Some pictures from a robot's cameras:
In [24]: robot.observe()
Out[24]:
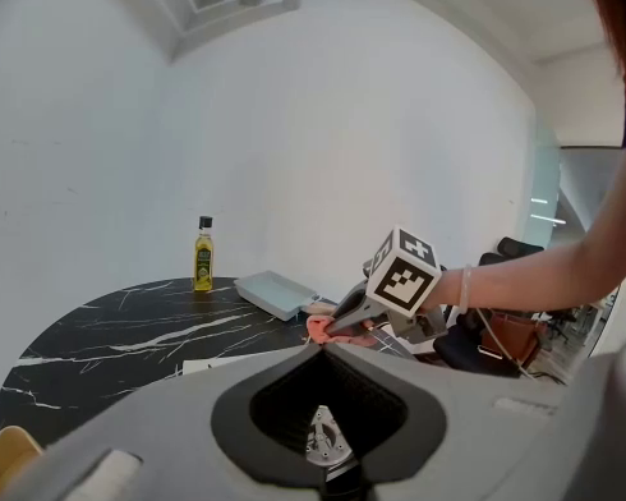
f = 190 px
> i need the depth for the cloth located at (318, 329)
30.2 cm
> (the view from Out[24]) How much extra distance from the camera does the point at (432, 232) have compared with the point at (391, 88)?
24.2 cm
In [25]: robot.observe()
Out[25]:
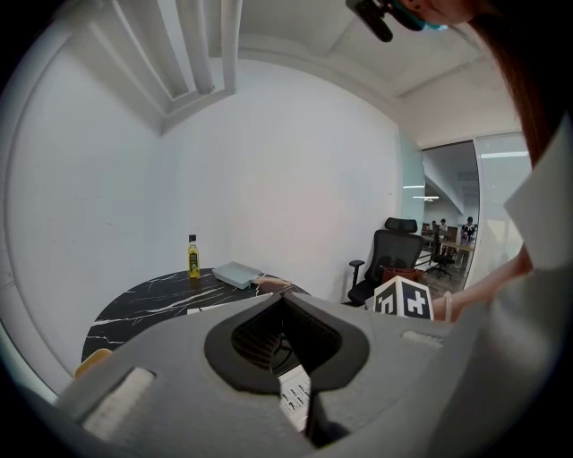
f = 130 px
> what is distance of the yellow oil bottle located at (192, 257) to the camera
56.3 cm
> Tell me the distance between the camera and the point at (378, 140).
126.8 cm
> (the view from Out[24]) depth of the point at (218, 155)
76.8 cm
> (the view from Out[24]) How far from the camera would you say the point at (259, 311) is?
48.8 cm
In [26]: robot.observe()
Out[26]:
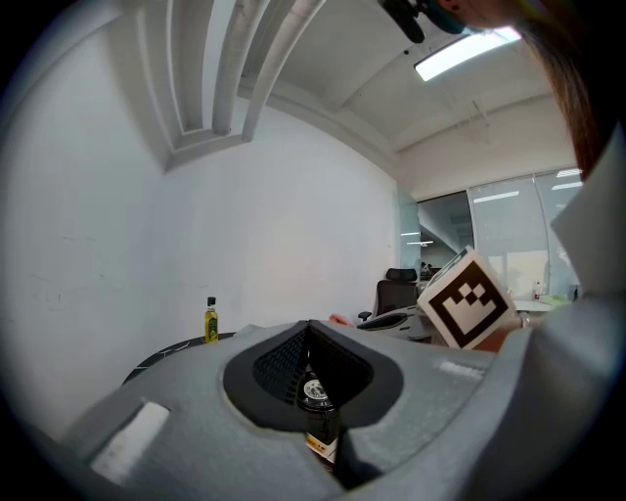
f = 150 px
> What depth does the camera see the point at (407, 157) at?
244.1 cm
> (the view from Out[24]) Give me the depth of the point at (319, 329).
30.1 cm
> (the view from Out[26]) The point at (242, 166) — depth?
97.3 cm
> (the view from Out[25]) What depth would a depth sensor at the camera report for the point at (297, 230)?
111.2 cm
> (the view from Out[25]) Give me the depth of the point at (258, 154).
94.6 cm
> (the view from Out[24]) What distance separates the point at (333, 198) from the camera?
89.0 cm
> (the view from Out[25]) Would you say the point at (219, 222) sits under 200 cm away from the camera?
yes
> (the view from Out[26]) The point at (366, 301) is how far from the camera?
155.8 cm
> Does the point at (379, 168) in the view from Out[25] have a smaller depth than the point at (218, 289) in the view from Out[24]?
no
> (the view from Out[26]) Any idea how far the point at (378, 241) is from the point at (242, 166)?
165.1 cm
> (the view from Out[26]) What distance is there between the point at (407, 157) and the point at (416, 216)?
127.9 cm
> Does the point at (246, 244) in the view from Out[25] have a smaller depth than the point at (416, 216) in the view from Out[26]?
yes
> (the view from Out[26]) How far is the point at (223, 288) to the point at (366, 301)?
142.2 cm
